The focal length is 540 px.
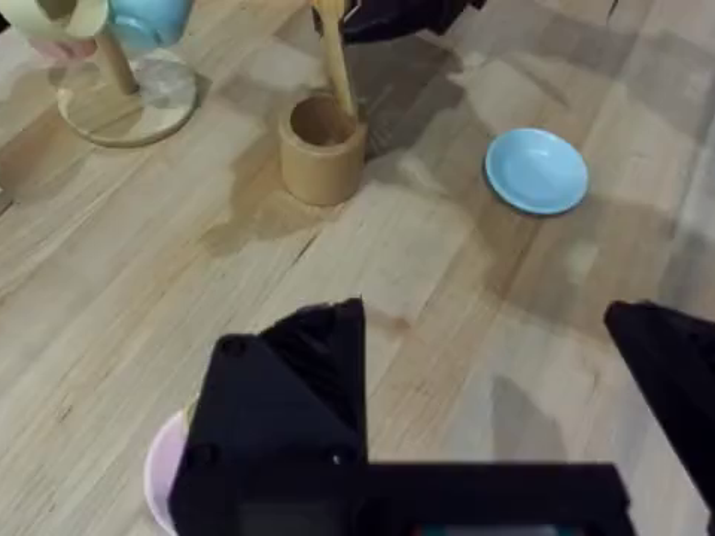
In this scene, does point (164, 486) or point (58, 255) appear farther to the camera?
point (58, 255)

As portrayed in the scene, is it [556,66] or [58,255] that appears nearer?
[58,255]

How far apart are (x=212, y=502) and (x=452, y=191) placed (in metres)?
0.329

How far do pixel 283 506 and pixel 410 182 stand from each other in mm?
327

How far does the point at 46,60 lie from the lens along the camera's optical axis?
17.12 inches

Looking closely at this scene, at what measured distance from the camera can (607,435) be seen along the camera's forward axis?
0.332 metres

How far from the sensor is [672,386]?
11.9 cm

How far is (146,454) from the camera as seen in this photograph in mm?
307

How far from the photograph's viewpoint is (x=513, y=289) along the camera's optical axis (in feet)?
1.227

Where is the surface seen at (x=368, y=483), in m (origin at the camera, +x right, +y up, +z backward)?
(0.002, -0.042, -0.107)

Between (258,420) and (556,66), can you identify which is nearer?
(258,420)

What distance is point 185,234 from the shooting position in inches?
14.68

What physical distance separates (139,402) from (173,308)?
0.061 metres

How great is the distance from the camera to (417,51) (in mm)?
474

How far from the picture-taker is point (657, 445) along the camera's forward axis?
1.088 ft

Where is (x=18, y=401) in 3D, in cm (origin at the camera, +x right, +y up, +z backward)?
(-19.5, -7.7, -31.4)

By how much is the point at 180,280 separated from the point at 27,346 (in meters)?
0.096
